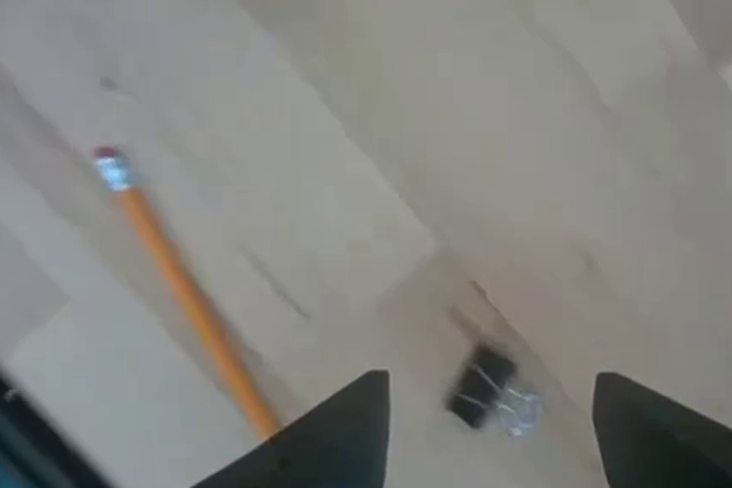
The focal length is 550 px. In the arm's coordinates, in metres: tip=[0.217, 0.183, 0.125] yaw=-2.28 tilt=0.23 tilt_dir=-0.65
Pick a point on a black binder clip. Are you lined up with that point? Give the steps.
Black binder clip: at (486, 395)
Spot straight below the gripper: (478, 301)
Offset right in the image ≈ 0.004 m
Offset up in the image ≈ -0.043 m
Image right, in the arm's axes = (cos(yaw), sin(yaw)) = (cos(-2.28), sin(-2.28)) = (-0.651, -0.759)
Image up, in the arm's axes = (-sin(yaw), cos(yaw)) = (0.759, -0.651)
Move = offset right * image right + offset up * image up = 0.004 * (-0.651, -0.759) + (-0.043) * (0.759, -0.651) = (-0.035, 0.025) m
New position = tip + move = (0.217, 0.183) + (-0.035, 0.025) = (0.182, 0.208) m
Distance to move = sqrt((-0.035)^2 + 0.025^2) = 0.043 m
Lined up (within 0.02 m)? 0.043 >= 0.02, so no
